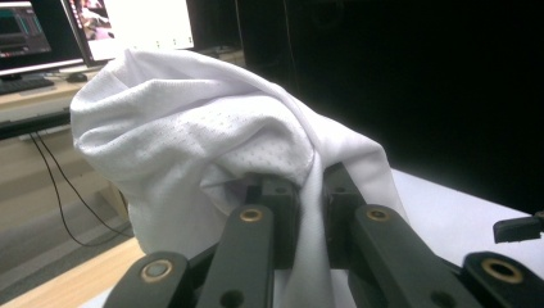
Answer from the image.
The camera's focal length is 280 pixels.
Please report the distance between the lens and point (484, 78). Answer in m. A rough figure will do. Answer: 0.91 metres.
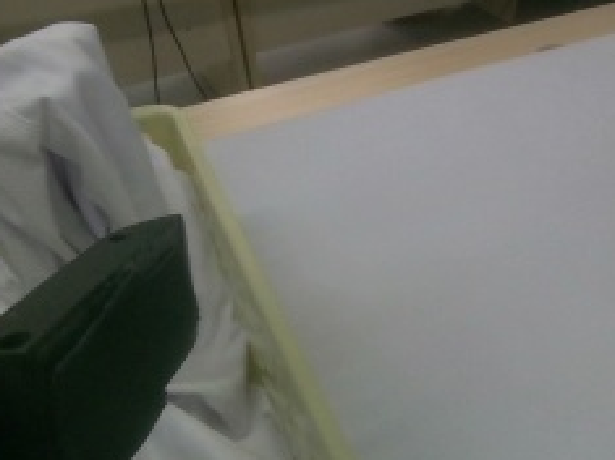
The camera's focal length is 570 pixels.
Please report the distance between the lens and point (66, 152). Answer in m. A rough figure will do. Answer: 0.19 metres.
